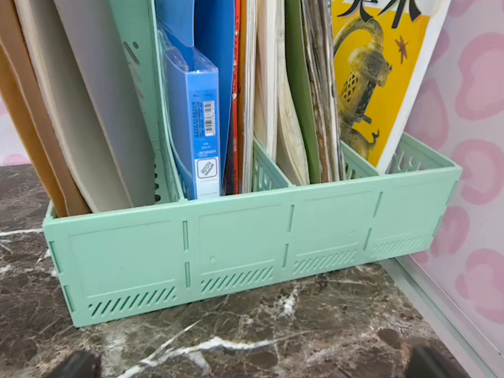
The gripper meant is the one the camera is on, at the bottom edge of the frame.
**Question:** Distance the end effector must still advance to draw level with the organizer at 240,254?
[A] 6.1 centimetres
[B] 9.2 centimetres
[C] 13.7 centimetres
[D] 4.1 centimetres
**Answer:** C

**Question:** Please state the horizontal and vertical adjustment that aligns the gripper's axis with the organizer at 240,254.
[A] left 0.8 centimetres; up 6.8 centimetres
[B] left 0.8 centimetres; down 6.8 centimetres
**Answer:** B

